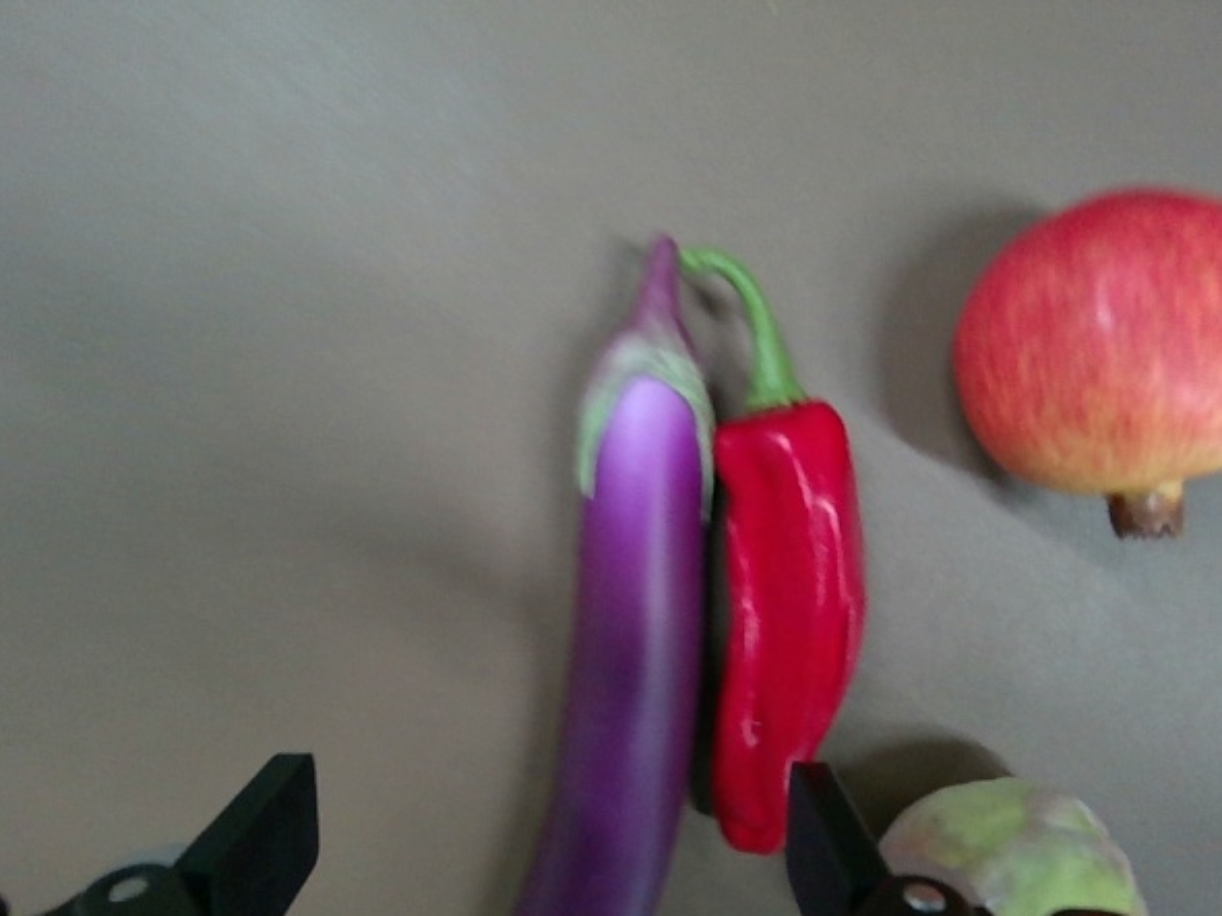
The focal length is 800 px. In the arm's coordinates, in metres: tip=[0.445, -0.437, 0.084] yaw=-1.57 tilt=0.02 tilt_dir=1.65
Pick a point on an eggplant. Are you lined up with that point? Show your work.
Eggplant: pixel (590, 894)
Spot straight below the gripper: (573, 702)
Error right in the picture: about 0.004 m
Error up in the picture: about -0.054 m
Picture right, in the arm's axes = (cos(yaw), sin(yaw)) = (cos(-1.57), sin(-1.57)) = (0.001, -1.000)
Picture up, in the arm's axes = (-sin(yaw), cos(yaw)) = (1.000, 0.001)
Move = error right * picture right + error up * picture up = 0.004 * (0.001, -1.000) + (-0.054) * (1.000, 0.001) = (-0.054, -0.004) m
Target = tip + move = (0.445, -0.437) + (-0.054, -0.004) = (0.391, -0.441) m
Distance to move = sqrt((-0.054)^2 + (-0.004)^2) = 0.054 m
Lined up (within 0.02 m)? 0.054 >= 0.02, so no
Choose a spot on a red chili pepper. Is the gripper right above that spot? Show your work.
Red chili pepper: pixel (784, 455)
Spot straight below the gripper: (573, 702)
Error right in the picture: about 0.058 m
Error up in the picture: about 0.070 m
Picture right, in the arm's axes = (cos(yaw), sin(yaw)) = (cos(-1.57), sin(-1.57)) = (0.001, -1.000)
Picture up, in the arm's axes = (-sin(yaw), cos(yaw)) = (1.000, 0.001)
Move = error right * picture right + error up * picture up = 0.058 * (0.001, -1.000) + 0.070 * (1.000, 0.001) = (0.070, -0.058) m
Target = tip + move = (0.445, -0.437) + (0.070, -0.058) = (0.515, -0.495) m
Distance to move = sqrt(0.070^2 + (-0.058)^2) = 0.091 m
Lined up (within 0.02 m)? 0.091 >= 0.02, so no
